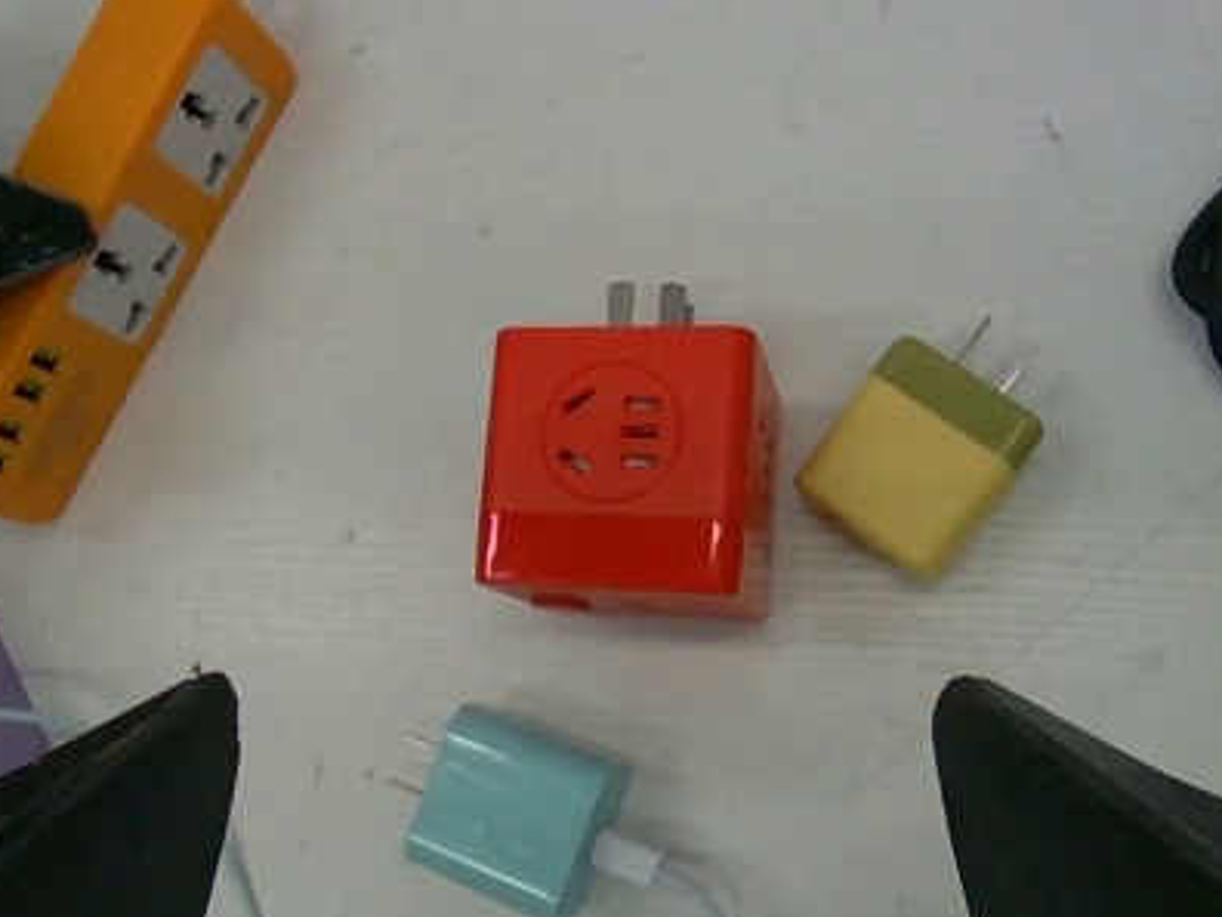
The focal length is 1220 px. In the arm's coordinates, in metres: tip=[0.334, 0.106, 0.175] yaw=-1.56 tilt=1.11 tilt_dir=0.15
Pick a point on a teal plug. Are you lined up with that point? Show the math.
Teal plug: at (519, 804)
Where the gripper would land, going straight down: (765, 766)
Error right in the picture: about -0.054 m
Error up in the picture: about -0.010 m
Picture right, in the arm's axes = (cos(yaw), sin(yaw)) = (cos(-1.56), sin(-1.56)) = (0.011, -1.000)
Picture up, in the arm's axes = (-sin(yaw), cos(yaw)) = (1.000, 0.011)
Move = error right * picture right + error up * picture up = -0.054 * (0.011, -1.000) + (-0.010) * (1.000, 0.011) = (-0.011, 0.054) m
Goal = tip + move = (0.334, 0.106) + (-0.011, 0.054) = (0.323, 0.160) m
Distance to move = sqrt((-0.011)^2 + 0.054^2) = 0.055 m
Lined up (within 0.02 m)? 0.055 >= 0.02, so no
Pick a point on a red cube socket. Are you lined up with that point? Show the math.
Red cube socket: at (627, 467)
Where the gripper would land, going straight down: (765, 766)
Error right in the picture: about -0.019 m
Error up in the picture: about 0.060 m
Picture right, in the arm's axes = (cos(yaw), sin(yaw)) = (cos(-1.56), sin(-1.56)) = (0.011, -1.000)
Picture up, in the arm's axes = (-sin(yaw), cos(yaw)) = (1.000, 0.011)
Move = error right * picture right + error up * picture up = -0.019 * (0.011, -1.000) + 0.060 * (1.000, 0.011) = (0.060, 0.020) m
Goal = tip + move = (0.334, 0.106) + (0.060, 0.020) = (0.394, 0.126) m
Distance to move = sqrt(0.060^2 + 0.020^2) = 0.063 m
Lined up (within 0.02 m)? 0.063 >= 0.02, so no
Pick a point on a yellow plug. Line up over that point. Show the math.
Yellow plug: at (918, 458)
Where the gripper would land, going straight down: (765, 766)
Error right in the picture: about 0.041 m
Error up in the picture: about 0.068 m
Picture right, in the arm's axes = (cos(yaw), sin(yaw)) = (cos(-1.56), sin(-1.56)) = (0.011, -1.000)
Picture up, in the arm's axes = (-sin(yaw), cos(yaw)) = (1.000, 0.011)
Move = error right * picture right + error up * picture up = 0.041 * (0.011, -1.000) + 0.068 * (1.000, 0.011) = (0.068, -0.040) m
Goal = tip + move = (0.334, 0.106) + (0.068, -0.040) = (0.402, 0.066) m
Distance to move = sqrt(0.068^2 + (-0.040)^2) = 0.079 m
Already lined up (within 0.02 m)? 0.079 >= 0.02, so no
